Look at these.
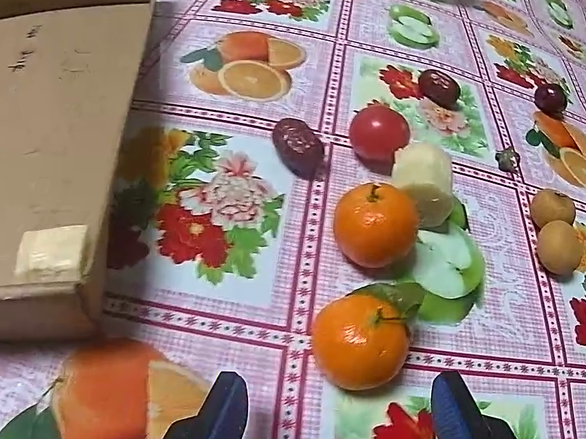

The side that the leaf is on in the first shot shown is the right.
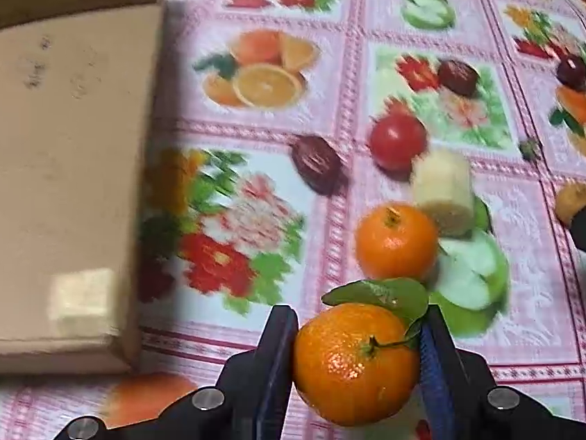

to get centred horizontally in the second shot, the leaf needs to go left.
